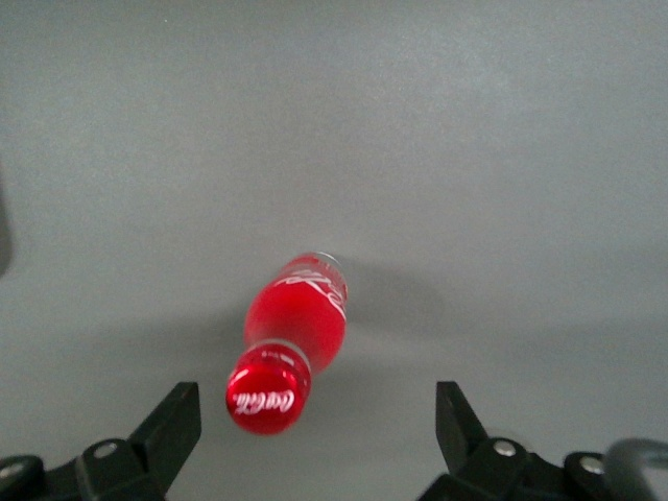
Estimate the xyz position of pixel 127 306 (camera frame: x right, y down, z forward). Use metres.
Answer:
(-0.167, 0.044, 0.316)

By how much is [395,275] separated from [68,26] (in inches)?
11.89

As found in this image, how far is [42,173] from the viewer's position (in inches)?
11.94

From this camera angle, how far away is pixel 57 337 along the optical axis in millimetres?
320

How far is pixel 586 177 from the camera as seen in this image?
30.1cm

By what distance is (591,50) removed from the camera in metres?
0.289

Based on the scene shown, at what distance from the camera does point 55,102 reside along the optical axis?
29.7 centimetres

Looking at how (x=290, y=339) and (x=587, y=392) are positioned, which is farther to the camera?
(x=587, y=392)

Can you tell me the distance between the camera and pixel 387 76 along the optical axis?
29.3 cm

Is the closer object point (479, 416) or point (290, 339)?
point (290, 339)

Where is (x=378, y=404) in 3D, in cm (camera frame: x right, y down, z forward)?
(3.2, 12.4, 32.4)

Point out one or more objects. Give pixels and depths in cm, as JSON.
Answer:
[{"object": "bottle", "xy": [294, 318], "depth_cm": 16.7}]

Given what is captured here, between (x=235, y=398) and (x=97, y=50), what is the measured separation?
29.5 centimetres

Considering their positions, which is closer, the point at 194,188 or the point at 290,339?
the point at 290,339

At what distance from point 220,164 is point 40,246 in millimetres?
157

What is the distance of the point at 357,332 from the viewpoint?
0.317 meters

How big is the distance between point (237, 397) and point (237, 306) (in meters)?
0.200

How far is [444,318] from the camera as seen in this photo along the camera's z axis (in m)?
0.315
